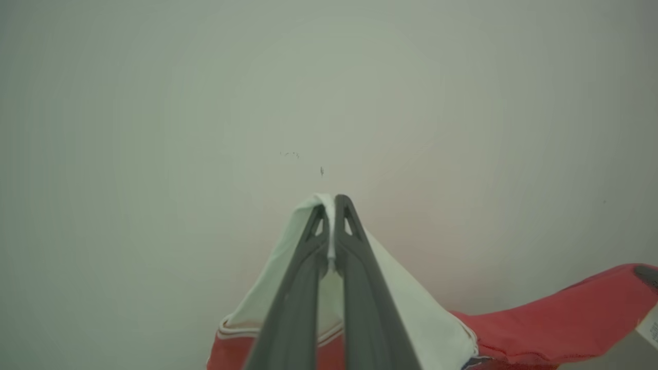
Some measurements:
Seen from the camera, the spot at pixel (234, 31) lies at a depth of 0.23 m.
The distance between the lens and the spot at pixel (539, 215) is 0.39 m.
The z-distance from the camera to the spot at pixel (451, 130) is 0.31 m.
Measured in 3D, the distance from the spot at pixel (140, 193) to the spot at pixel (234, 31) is 0.18 m.
